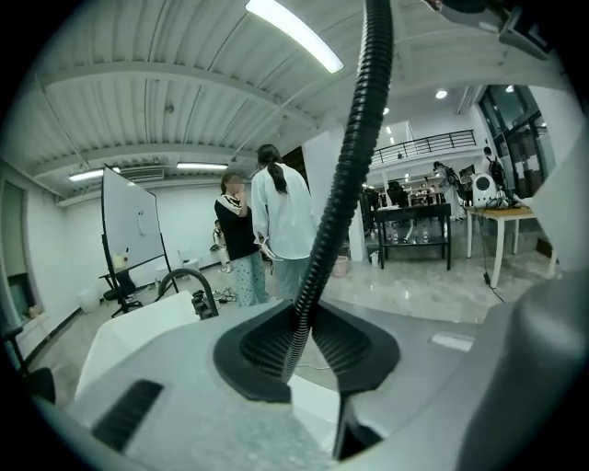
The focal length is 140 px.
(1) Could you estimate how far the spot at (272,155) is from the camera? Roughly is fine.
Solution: 3 ft
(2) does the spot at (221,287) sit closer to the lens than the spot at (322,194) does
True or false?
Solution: True
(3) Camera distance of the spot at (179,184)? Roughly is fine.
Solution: 9 ft
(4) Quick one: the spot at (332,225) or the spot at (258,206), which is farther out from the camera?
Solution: The spot at (258,206)
